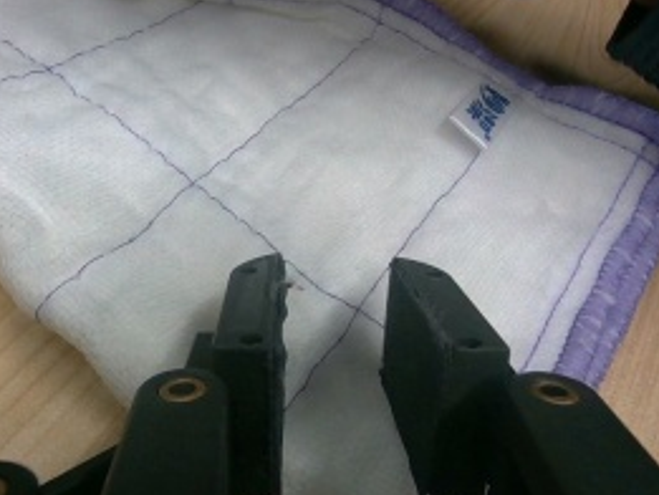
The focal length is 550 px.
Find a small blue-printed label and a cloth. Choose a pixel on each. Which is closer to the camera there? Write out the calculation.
Small blue-printed label: at (480, 114), depth ≈ 15.6 cm
Cloth: at (142, 132), depth ≈ 13.1 cm
Compare the depths: 13.1 < 15.6
Closer: cloth
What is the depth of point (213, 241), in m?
0.111
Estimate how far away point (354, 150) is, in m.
0.142
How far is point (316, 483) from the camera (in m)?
0.086
